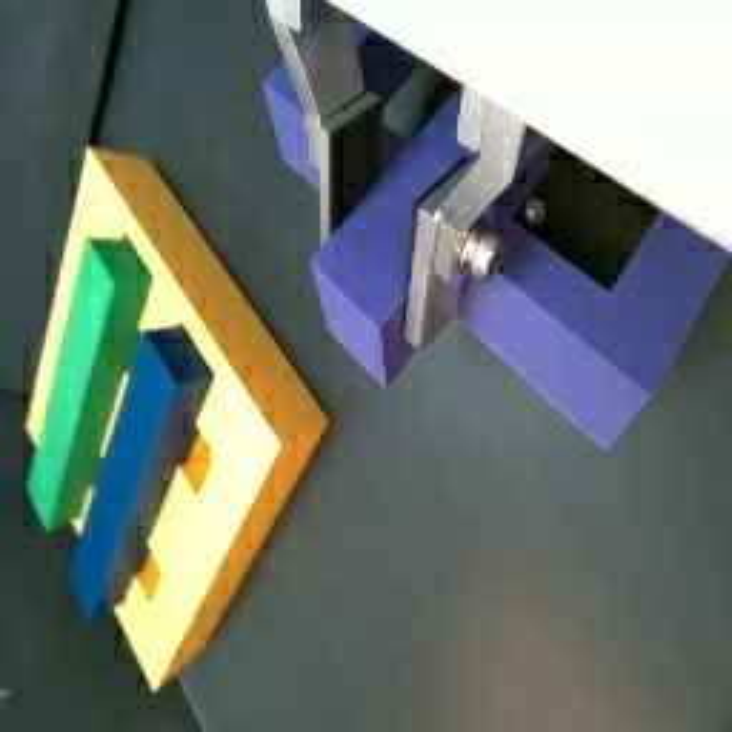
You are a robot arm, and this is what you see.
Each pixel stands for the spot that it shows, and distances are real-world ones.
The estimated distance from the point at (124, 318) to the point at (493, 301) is 25.7 centimeters.
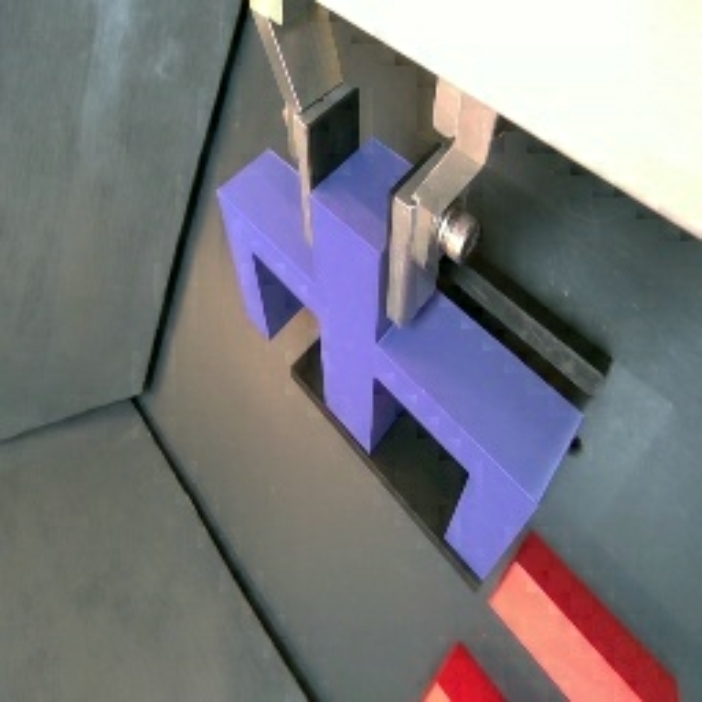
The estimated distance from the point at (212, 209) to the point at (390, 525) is 20.7 centimeters.
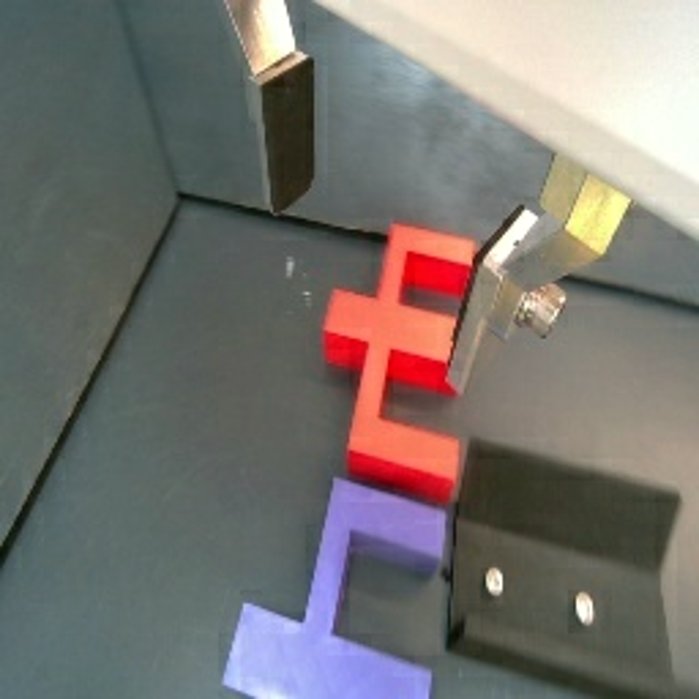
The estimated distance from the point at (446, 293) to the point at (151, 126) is 29.0 centimeters.
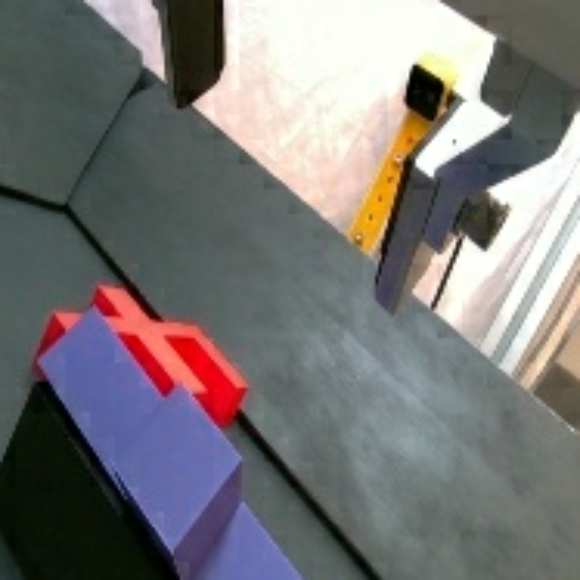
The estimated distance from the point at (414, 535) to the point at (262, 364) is 16.2 centimeters.
